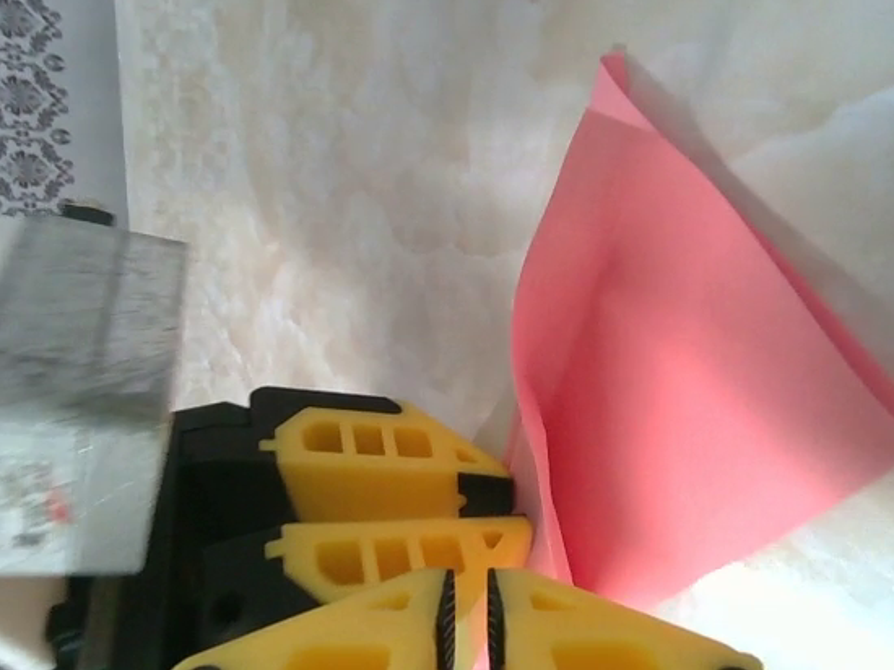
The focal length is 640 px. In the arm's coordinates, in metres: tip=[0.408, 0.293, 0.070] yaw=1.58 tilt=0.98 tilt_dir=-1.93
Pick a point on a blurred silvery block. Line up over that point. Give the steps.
Blurred silvery block: pixel (62, 384)
Going straight down, the gripper lands at: (699, 513)
Error right in the picture: about -0.025 m
Error up in the picture: about 0.033 m
Picture right, in the arm's axes = (cos(yaw), sin(yaw)) = (cos(1.58), sin(1.58)) = (-0.009, 1.000)
Picture up, in the arm's axes = (-sin(yaw), cos(yaw)) = (-1.000, -0.009)
Move = error right * picture right + error up * picture up = -0.025 * (-0.009, 1.000) + 0.033 * (-1.000, -0.009) = (-0.033, -0.025) m
New position = tip + move = (0.408, 0.293) + (-0.033, -0.025) = (0.375, 0.268) m
Length of the move = sqrt((-0.033)^2 + (-0.025)^2) = 0.041 m
Lined up before the move (within 0.02 m)? 0.041 >= 0.02, so no
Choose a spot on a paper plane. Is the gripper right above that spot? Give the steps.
Paper plane: pixel (696, 402)
Going straight down, the gripper lands at: (699, 513)
Error right in the picture: about -0.002 m
Error up in the picture: about 0.022 m
Picture right, in the arm's axes = (cos(yaw), sin(yaw)) = (cos(1.58), sin(1.58)) = (-0.009, 1.000)
Picture up, in the arm's axes = (-sin(yaw), cos(yaw)) = (-1.000, -0.009)
Move = error right * picture right + error up * picture up = -0.002 * (-0.009, 1.000) + 0.022 * (-1.000, -0.009) = (-0.022, -0.002) m
New position = tip + move = (0.408, 0.293) + (-0.022, -0.002) = (0.386, 0.291) m
Length of the move = sqrt((-0.022)^2 + (-0.002)^2) = 0.022 m
Lined up (within 0.02 m)? 0.022 >= 0.02, so no
